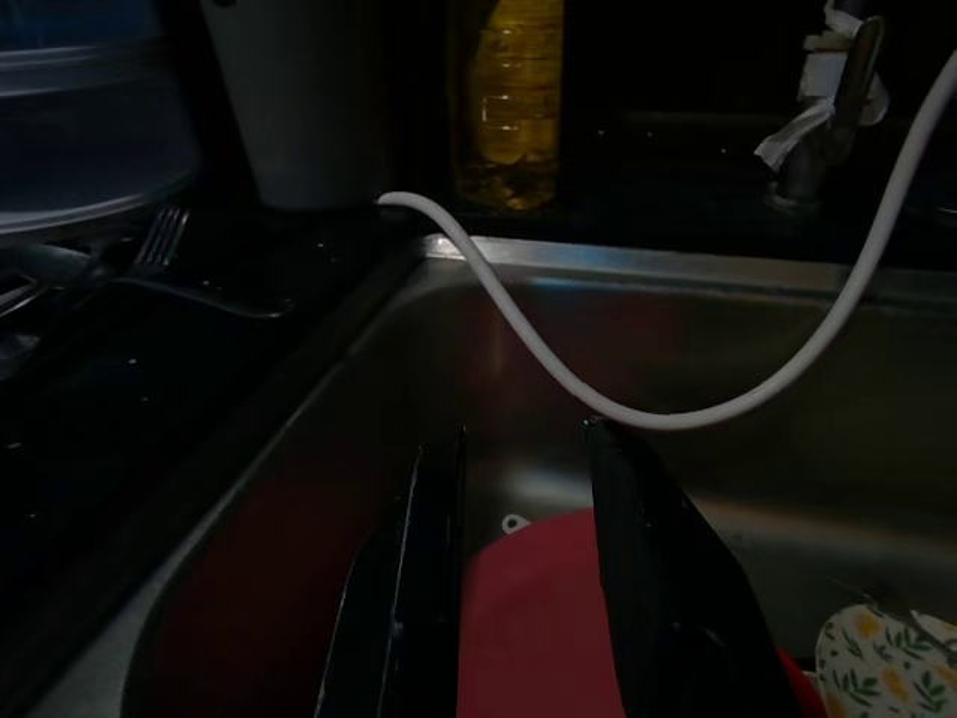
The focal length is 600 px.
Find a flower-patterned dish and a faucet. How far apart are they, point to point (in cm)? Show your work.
Flower-patterned dish: pixel (878, 672), depth ≈ 33.9 cm
Faucet: pixel (826, 145), depth ≈ 34.0 cm
Difference across the image ≈ 30.1 cm
Depth difference = 34.0 − 33.9 = 0.1 cm
Total distance = √(difference across the image² + depth difference²) = √(30.1² + 0.1²) = 30.1 cm
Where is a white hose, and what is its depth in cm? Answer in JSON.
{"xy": [693, 419], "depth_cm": 38.5}
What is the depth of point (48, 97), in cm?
38.3
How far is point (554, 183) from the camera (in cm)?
43.7
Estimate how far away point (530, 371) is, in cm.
42.3
